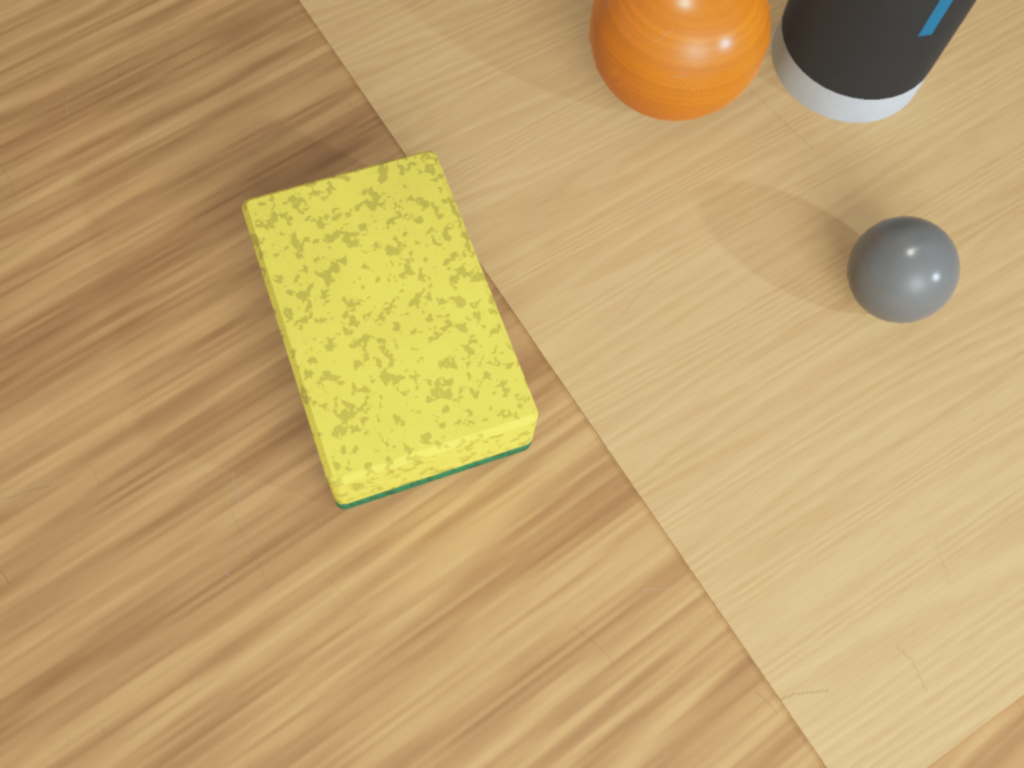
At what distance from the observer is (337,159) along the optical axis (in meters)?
0.415

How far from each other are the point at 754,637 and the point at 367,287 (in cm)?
17.4

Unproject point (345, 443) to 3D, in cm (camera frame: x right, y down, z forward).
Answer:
(-5.3, 1.9, 33.9)

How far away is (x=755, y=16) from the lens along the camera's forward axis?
0.384 metres

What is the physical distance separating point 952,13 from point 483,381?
0.212 m

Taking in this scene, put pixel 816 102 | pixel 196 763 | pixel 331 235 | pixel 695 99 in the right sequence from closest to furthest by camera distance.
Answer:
pixel 196 763 → pixel 331 235 → pixel 695 99 → pixel 816 102

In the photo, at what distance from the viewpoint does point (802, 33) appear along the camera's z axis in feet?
1.354

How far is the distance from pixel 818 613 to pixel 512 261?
0.166 m

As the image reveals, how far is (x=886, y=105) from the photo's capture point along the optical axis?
42.6 cm

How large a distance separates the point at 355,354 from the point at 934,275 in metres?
0.200

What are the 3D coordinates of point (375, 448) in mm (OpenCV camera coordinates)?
(-43, 20, 338)

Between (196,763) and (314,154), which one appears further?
(314,154)

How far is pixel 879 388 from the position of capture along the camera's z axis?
0.391 m

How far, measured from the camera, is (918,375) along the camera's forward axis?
0.394 metres

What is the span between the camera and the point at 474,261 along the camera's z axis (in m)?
0.365

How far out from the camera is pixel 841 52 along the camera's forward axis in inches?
15.84

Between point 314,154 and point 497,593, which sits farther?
point 314,154
